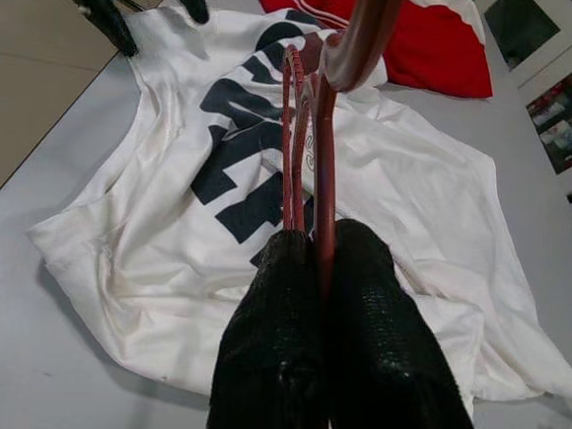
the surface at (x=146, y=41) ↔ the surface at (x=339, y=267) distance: 320 mm
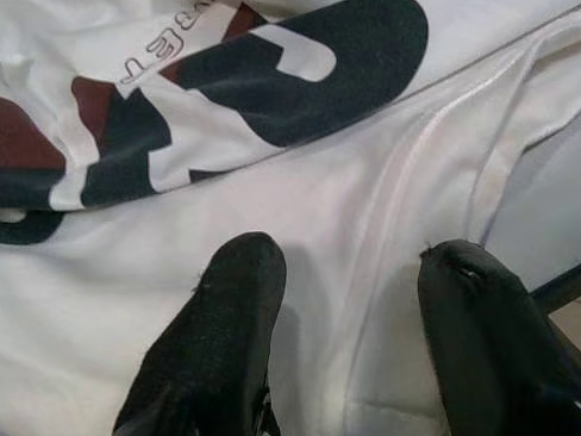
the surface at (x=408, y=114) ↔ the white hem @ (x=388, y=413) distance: 79 mm
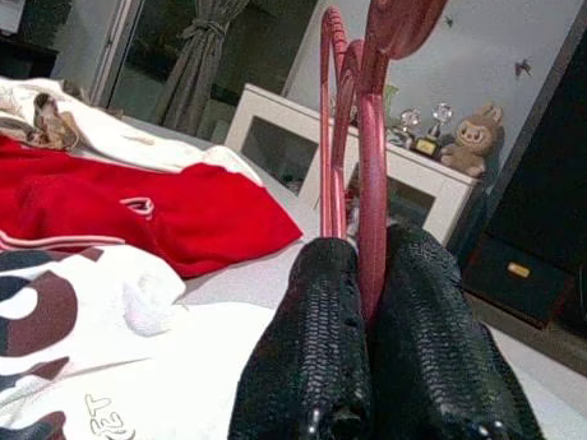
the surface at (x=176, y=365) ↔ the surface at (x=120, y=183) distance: 364 mm
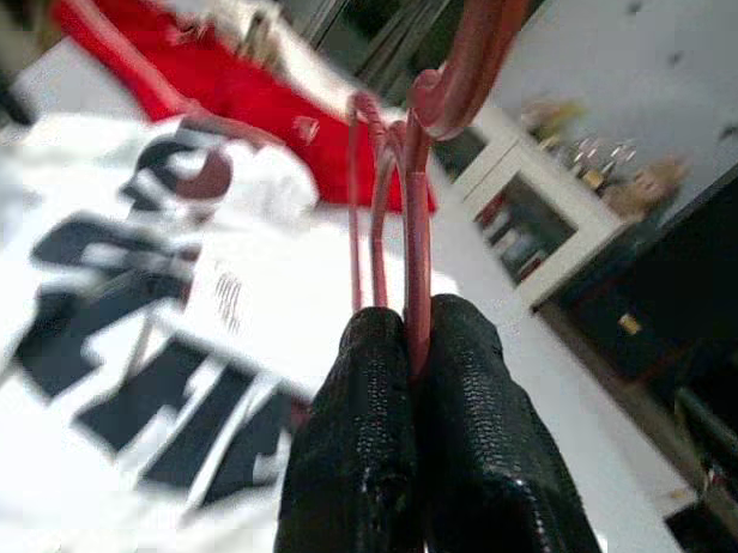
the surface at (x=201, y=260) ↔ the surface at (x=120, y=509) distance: 174 mm
